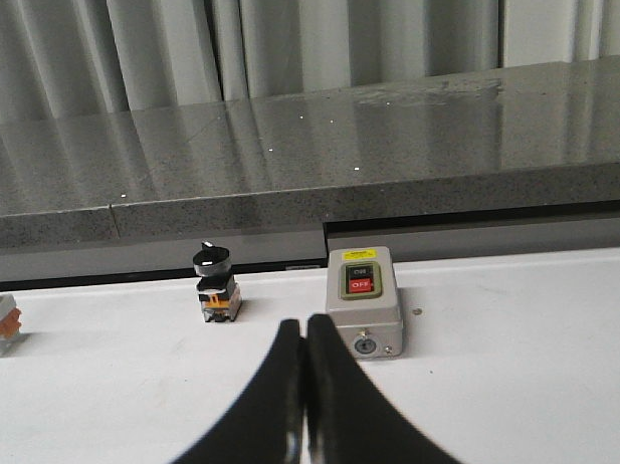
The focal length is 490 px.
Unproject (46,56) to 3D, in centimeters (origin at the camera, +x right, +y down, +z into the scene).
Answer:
(-58.0, -38.6, 108.1)

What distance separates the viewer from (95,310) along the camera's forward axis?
516 millimetres

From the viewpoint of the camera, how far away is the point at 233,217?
1.690ft

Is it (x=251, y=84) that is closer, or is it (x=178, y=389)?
(x=178, y=389)

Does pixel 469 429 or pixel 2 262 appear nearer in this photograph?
pixel 469 429

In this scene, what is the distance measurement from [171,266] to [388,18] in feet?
2.542

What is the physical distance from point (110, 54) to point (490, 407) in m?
1.058

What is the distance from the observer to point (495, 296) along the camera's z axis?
1.490 feet

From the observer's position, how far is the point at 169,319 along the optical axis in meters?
0.485

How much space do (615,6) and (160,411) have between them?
107.3 cm

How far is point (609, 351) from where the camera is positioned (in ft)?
1.237

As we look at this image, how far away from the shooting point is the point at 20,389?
0.416 metres

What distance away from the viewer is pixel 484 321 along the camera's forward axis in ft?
1.392

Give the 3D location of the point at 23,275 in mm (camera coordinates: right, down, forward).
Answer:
(-333, 51, 576)

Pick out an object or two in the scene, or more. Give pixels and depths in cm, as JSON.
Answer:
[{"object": "black-knobbed switch", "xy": [214, 283], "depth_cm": 45.1}, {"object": "grey box", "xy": [364, 302], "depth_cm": 38.3}]

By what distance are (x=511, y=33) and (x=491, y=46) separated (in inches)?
1.69

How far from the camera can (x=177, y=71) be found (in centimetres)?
108.2

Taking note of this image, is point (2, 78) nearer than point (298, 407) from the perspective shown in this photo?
No
